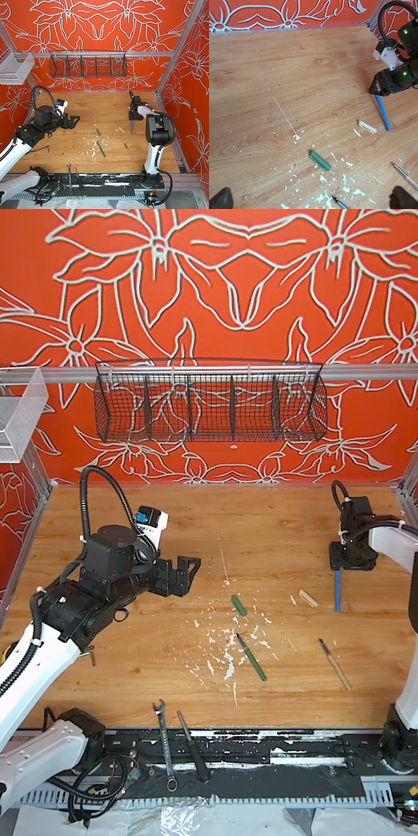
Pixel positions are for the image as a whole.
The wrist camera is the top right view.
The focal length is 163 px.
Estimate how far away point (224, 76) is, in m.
0.427
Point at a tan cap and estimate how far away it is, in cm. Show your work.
Pixel: (367, 126)
Edge pixels: (357, 122), (376, 132)
Size in pixels = sqrt((376 - 357)**2 + (132 - 122)**2) = 21 px
True size ~ 6.3 cm
Distance from the camera = focal length * true size / size in pixels = 163 * 6.3 / 21 = 48.9 cm
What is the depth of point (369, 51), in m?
0.686
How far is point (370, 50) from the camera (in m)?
0.693
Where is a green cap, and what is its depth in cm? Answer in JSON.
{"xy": [320, 160], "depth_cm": 37.9}
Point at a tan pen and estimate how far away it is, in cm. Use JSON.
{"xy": [412, 182], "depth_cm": 42.6}
